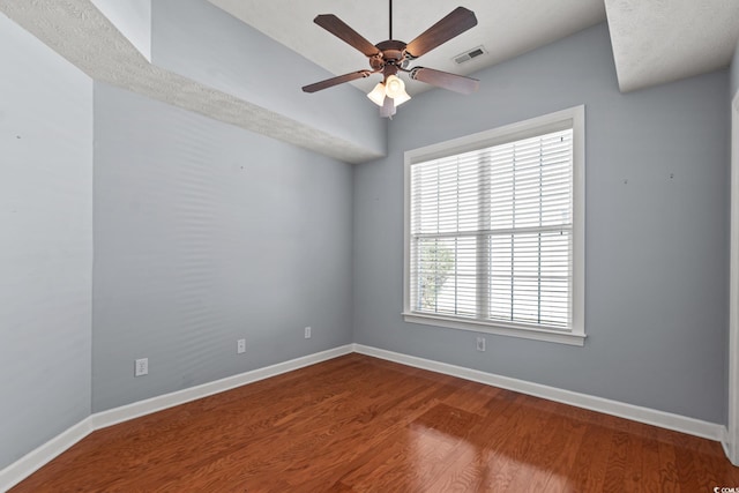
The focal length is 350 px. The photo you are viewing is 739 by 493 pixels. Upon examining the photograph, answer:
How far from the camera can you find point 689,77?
2.49 metres

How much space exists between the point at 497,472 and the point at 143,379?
8.60 feet

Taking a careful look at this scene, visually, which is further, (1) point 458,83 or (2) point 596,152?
(2) point 596,152

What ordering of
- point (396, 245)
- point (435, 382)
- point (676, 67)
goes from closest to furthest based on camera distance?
point (676, 67) → point (435, 382) → point (396, 245)

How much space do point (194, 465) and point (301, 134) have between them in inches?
115

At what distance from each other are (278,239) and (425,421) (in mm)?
2304

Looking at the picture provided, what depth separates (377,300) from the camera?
14.5ft

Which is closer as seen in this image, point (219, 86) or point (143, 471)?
point (143, 471)

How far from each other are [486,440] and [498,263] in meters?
1.63

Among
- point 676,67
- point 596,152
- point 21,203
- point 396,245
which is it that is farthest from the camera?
point 396,245

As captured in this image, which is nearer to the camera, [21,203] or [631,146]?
[21,203]

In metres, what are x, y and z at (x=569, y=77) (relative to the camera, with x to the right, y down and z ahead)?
(1.72, -1.44, 2.99)

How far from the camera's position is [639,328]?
8.68 feet

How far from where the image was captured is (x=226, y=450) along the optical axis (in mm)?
2232

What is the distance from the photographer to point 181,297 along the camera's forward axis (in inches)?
116

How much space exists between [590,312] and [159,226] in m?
3.57

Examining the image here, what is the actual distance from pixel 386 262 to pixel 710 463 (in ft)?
10.2

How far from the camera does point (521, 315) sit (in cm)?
326

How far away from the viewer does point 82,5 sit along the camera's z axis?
5.87 feet

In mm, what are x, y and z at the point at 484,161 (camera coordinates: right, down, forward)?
(1172, -871, 3555)

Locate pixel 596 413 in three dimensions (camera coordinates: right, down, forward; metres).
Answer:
(1.79, 1.32, 2.75)

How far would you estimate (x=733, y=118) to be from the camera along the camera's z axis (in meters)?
2.19

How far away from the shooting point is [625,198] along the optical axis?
272cm
